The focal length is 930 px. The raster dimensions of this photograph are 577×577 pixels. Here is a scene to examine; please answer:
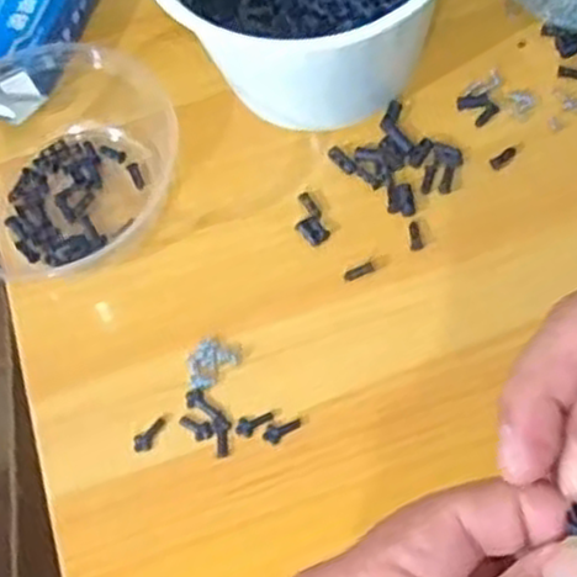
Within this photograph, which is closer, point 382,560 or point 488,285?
point 382,560

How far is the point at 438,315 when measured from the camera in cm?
48.0

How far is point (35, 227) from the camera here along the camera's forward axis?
53.0 cm

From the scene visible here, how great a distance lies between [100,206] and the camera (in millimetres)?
531

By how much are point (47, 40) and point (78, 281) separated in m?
0.151

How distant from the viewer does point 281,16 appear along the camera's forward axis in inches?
18.71

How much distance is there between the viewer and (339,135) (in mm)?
527

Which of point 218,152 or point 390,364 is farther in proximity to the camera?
point 218,152

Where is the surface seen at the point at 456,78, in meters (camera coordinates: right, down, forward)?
(0.098, -0.123, 0.532)

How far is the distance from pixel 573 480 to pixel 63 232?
1.216 ft

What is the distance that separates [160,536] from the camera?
0.465 m

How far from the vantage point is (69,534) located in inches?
18.52

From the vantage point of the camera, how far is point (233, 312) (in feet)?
1.655

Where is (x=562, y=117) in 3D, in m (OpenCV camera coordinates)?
(0.155, -0.096, 0.512)

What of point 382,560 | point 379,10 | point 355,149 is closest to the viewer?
point 382,560

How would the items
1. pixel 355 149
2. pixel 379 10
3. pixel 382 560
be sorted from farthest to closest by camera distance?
pixel 355 149 → pixel 379 10 → pixel 382 560

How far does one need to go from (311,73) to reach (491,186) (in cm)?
11.7

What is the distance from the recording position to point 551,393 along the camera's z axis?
0.775 ft

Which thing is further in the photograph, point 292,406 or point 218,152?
point 218,152

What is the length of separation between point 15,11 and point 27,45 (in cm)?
2.2

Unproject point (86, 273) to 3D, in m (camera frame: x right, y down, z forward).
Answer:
(-0.110, -0.009, 0.518)

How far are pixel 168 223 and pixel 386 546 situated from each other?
32.1 cm

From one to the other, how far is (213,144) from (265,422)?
0.170 m
